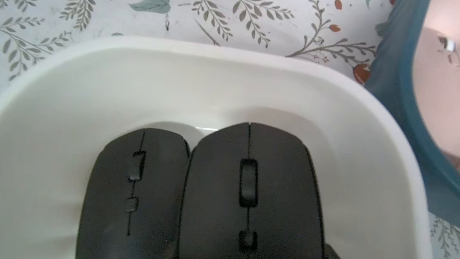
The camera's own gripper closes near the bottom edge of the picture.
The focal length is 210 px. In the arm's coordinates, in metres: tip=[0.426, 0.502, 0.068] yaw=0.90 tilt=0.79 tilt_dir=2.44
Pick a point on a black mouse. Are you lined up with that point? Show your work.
Black mouse: at (250, 200)
Going straight down, the gripper lands at: (251, 257)
Gap right in the picture ≈ -0.001 m
Gap up in the picture ≈ 0.022 m
Picture right, in the arm's axes = (cos(yaw), sin(yaw)) = (cos(0.90), sin(0.90)) = (0.622, 0.783)
Picture up, in the arm's axes = (-sin(yaw), cos(yaw)) = (-0.783, 0.622)
Move = gap right * picture right + gap up * picture up = -0.001 * (0.622, 0.783) + 0.022 * (-0.783, 0.622) = (-0.018, 0.013) m
New position = tip + move = (0.426, 0.502) + (-0.018, 0.013) = (0.408, 0.515) m
Length of the move = sqrt((-0.018)^2 + 0.013^2) = 0.022 m
Lined up (within 0.02 m)? 0.022 >= 0.02, so no
